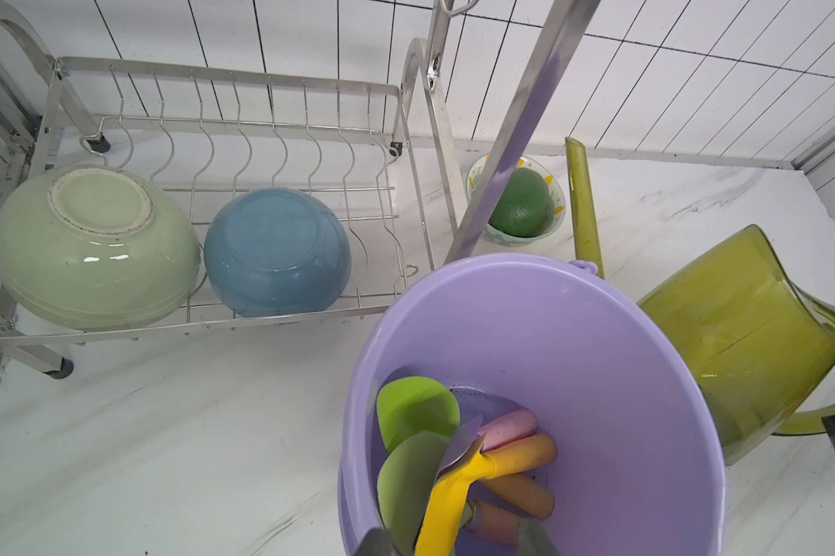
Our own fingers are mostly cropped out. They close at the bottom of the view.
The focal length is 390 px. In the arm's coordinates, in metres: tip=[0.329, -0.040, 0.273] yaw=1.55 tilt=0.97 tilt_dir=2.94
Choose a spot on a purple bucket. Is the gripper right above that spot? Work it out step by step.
Purple bucket: pixel (512, 325)
Where the gripper would land: (362, 537)
Gap right in the picture: about 0.075 m
Gap up in the picture: about 0.114 m
Picture right, in the arm's axes = (cos(yaw), sin(yaw)) = (cos(1.55), sin(1.55)) = (0.021, 1.000)
Picture up, in the arm's axes = (-sin(yaw), cos(yaw)) = (-1.000, 0.021)
Move = gap right * picture right + gap up * picture up = 0.075 * (0.021, 1.000) + 0.114 * (-1.000, 0.021) = (-0.112, 0.077) m
New position = tip + move = (0.329, -0.040) + (-0.112, 0.077) = (0.217, 0.037) m
Distance to move = sqrt((-0.112)^2 + 0.077^2) = 0.136 m
Lined up (within 0.02 m)? 0.136 >= 0.02, so no
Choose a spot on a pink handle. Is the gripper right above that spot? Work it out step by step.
Pink handle: pixel (512, 427)
Where the gripper would land: (362, 537)
Gap right in the picture: about 0.088 m
Gap up in the picture: about 0.063 m
Picture right, in the arm's axes = (cos(yaw), sin(yaw)) = (cos(1.55), sin(1.55)) = (0.021, 1.000)
Picture up, in the arm's axes = (-sin(yaw), cos(yaw)) = (-1.000, 0.021)
Move = gap right * picture right + gap up * picture up = 0.088 * (0.021, 1.000) + 0.063 * (-1.000, 0.021) = (-0.061, 0.089) m
New position = tip + move = (0.329, -0.040) + (-0.061, 0.089) = (0.268, 0.049) m
Distance to move = sqrt((-0.061)^2 + 0.089^2) = 0.108 m
Lined up (within 0.02 m)? 0.108 >= 0.02, so no
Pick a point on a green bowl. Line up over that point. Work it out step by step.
Green bowl: pixel (94, 241)
Where the gripper would land: (362, 537)
Gap right in the picture: about -0.183 m
Gap up in the picture: about 0.150 m
Picture right, in the arm's axes = (cos(yaw), sin(yaw)) = (cos(1.55), sin(1.55)) = (0.021, 1.000)
Picture up, in the arm's axes = (-sin(yaw), cos(yaw)) = (-1.000, 0.021)
Move = gap right * picture right + gap up * picture up = -0.183 * (0.021, 1.000) + 0.150 * (-1.000, 0.021) = (-0.154, -0.180) m
New position = tip + move = (0.329, -0.040) + (-0.154, -0.180) = (0.175, -0.220) m
Distance to move = sqrt((-0.154)^2 + (-0.180)^2) = 0.237 m
Lined up to begin with (within 0.02 m)? 0.237 >= 0.02, so no
